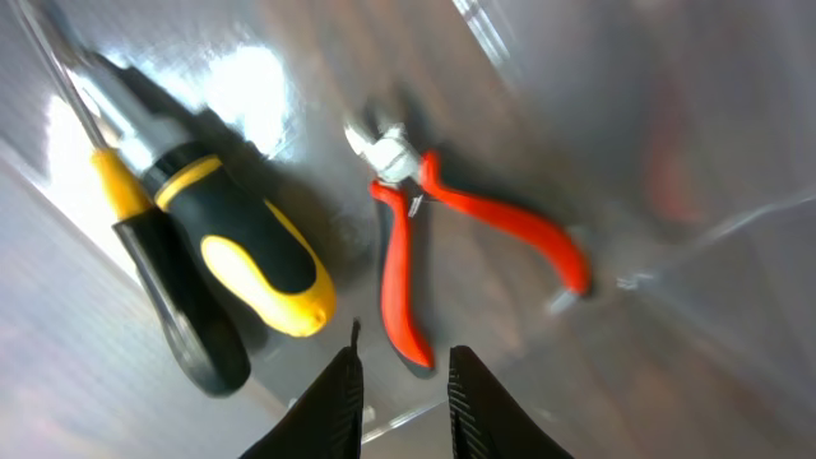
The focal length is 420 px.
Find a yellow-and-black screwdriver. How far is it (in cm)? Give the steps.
Location: (250, 247)
Edges: (160, 208), (211, 150)
Apparent size = sqrt((211 - 160)^2 + (208 - 150)^2) = 77 px
Actual size ≈ 2.5 cm
Distance = focal length * actual size / apparent size = 420 * 2.5 / 77 = 13.6 cm
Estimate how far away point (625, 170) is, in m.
0.152
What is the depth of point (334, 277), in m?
0.166
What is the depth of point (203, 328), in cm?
15.2
